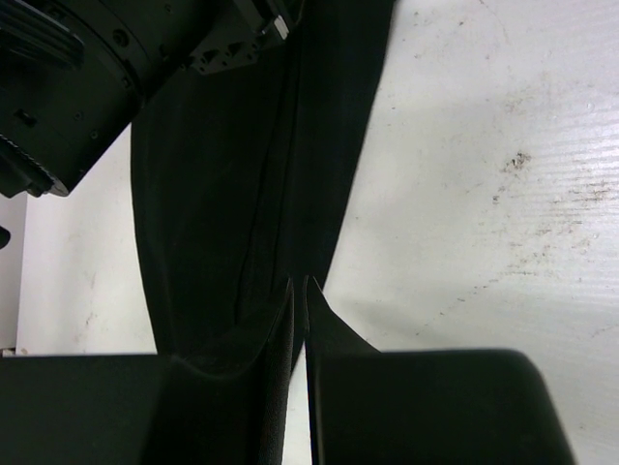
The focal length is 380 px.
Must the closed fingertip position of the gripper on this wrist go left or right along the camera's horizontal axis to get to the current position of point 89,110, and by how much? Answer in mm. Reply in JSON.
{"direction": "left", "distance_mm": 74}

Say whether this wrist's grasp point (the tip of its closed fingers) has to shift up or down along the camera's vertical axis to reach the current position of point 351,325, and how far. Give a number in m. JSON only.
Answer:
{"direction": "down", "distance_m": 0.032}

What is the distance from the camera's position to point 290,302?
0.128 meters

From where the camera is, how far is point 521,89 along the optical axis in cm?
16.6

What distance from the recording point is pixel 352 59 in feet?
0.716

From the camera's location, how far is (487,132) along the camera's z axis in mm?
174

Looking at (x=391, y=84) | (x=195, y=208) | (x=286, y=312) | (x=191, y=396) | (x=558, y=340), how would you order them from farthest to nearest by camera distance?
(x=195, y=208), (x=391, y=84), (x=558, y=340), (x=286, y=312), (x=191, y=396)

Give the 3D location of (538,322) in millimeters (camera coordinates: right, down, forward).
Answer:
(95, 36, 158)

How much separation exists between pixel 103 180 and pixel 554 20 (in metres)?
0.439

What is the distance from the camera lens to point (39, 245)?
0.572 meters

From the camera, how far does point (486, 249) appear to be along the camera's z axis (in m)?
0.172

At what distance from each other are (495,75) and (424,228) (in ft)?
0.255

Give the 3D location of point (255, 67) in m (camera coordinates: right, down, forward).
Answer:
(-0.038, -0.117, 0.262)

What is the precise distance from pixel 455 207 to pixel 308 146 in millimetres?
97

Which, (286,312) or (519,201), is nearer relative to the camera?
(286,312)

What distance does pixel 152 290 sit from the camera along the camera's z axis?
1.086 feet

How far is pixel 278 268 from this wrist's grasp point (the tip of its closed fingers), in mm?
99

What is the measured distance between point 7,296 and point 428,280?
29.39 inches

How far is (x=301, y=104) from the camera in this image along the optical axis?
0.778ft

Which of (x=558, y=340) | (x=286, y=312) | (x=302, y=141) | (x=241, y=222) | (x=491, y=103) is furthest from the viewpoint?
(x=241, y=222)

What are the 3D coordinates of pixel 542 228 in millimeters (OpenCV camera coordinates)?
(97, -3, 159)

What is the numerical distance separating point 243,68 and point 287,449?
0.259 meters

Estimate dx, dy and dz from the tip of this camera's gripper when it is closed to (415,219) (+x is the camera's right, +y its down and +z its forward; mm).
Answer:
(58, -28, 46)

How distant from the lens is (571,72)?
15.5 cm

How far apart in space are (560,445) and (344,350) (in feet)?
0.174

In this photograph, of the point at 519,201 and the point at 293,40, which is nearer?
the point at 519,201
